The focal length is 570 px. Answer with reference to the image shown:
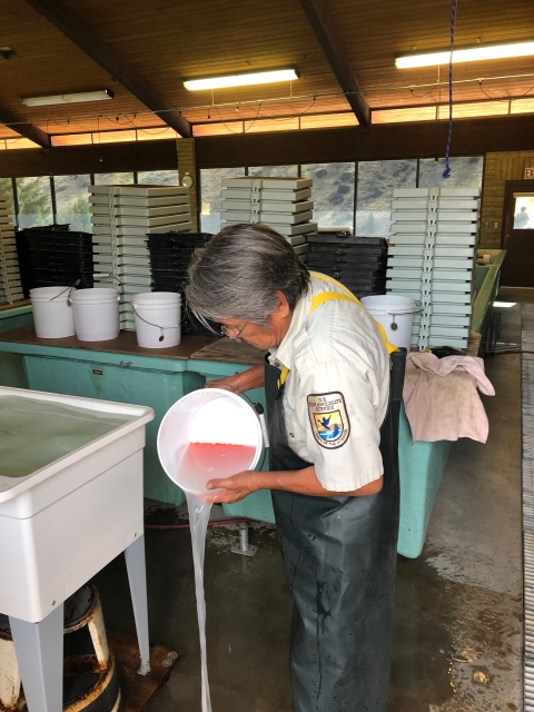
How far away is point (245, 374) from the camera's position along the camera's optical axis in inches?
77.1

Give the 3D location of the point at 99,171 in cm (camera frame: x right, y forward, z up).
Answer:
(-345, 1178, 379)

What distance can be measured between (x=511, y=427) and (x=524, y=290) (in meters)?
6.57

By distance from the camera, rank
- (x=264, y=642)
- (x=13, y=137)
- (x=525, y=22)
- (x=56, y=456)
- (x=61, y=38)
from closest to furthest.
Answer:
(x=56, y=456), (x=264, y=642), (x=525, y=22), (x=61, y=38), (x=13, y=137)

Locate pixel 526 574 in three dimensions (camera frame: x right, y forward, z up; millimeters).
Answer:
(1119, 2463, -942)

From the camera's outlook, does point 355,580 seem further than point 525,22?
No

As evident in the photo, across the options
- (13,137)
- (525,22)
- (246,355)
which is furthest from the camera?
(13,137)

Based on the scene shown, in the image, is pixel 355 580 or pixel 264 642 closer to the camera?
pixel 355 580

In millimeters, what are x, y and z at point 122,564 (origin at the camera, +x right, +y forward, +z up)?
(-646, 2562, -935)

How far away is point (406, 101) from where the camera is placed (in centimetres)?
888

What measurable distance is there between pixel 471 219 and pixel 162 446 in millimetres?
1741

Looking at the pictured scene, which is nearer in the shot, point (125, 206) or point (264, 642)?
point (264, 642)

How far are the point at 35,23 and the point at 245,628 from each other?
8.16 m

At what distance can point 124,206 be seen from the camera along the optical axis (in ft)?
10.6

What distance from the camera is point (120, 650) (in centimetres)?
197

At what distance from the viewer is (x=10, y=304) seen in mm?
3791

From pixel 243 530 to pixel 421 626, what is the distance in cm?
87

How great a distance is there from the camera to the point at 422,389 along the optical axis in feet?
7.61

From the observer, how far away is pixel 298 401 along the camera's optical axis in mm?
1328

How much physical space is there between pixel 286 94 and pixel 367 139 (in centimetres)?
165

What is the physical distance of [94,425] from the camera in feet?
5.20

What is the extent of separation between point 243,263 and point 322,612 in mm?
921

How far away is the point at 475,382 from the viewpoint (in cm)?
234
